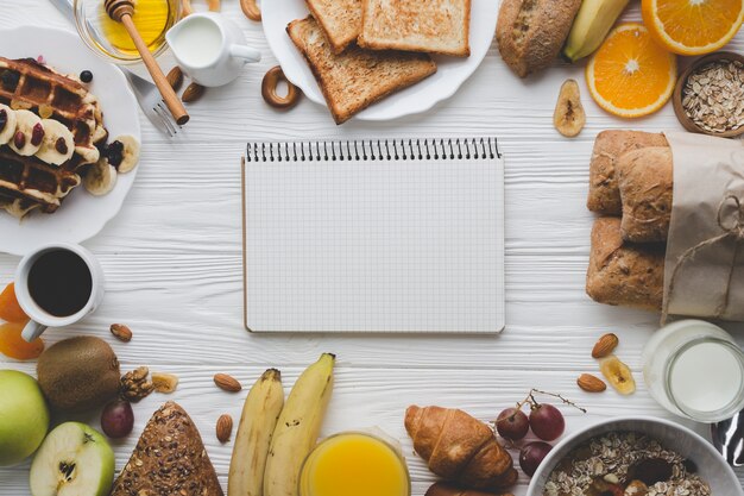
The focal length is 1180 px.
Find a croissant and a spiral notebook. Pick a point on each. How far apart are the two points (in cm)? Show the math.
Croissant: pixel (459, 447), depth ≈ 90.9 cm
Spiral notebook: pixel (373, 236), depth ≈ 96.2 cm
Gap across the image ≈ 17.7 cm
Depth gap = 96.2 - 90.9 = 5.3 cm
Total distance = sqrt(gap across the image^2 + depth gap^2) = sqrt(17.7^2 + 5.3^2) = 18.5 cm
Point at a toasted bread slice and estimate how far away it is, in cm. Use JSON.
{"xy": [355, 70], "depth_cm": 96.0}
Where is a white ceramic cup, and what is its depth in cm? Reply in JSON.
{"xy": [41, 313], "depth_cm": 92.1}
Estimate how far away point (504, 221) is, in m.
0.96
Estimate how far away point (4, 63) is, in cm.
92.9
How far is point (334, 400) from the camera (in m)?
0.96
